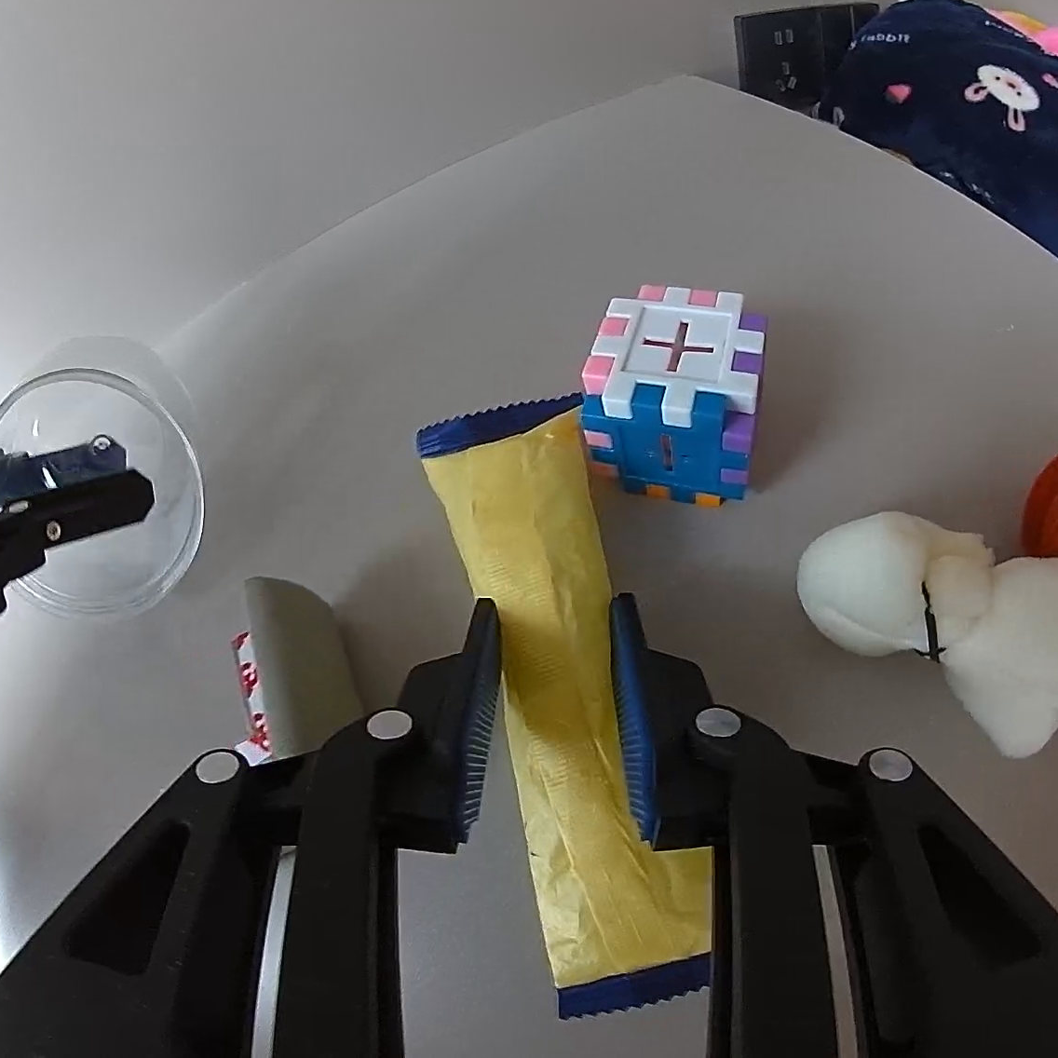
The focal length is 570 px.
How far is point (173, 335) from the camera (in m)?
0.269
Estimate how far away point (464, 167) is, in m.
0.285
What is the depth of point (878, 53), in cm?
27.7
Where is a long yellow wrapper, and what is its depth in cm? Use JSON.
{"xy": [619, 904], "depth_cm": 8.2}
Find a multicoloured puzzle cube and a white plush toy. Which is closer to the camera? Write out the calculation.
Multicoloured puzzle cube: pixel (671, 374), depth ≈ 12.1 cm
White plush toy: pixel (1028, 669), depth ≈ 7.4 cm
Depths: 7.4 < 12.1
Closer: white plush toy
